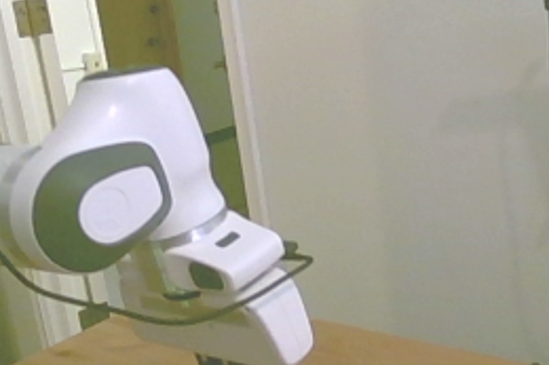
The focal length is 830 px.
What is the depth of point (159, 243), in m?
0.653
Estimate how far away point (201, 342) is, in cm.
71.8
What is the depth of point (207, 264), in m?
0.637
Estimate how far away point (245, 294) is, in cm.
63.8
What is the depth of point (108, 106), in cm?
61.0
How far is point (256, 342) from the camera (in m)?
0.664
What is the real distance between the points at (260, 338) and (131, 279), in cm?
15.5
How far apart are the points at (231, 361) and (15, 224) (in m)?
0.231
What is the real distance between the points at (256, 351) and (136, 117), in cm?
21.1
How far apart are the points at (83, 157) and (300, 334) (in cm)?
22.2
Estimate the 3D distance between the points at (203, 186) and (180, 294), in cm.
9.5
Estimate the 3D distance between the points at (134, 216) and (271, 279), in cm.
12.6
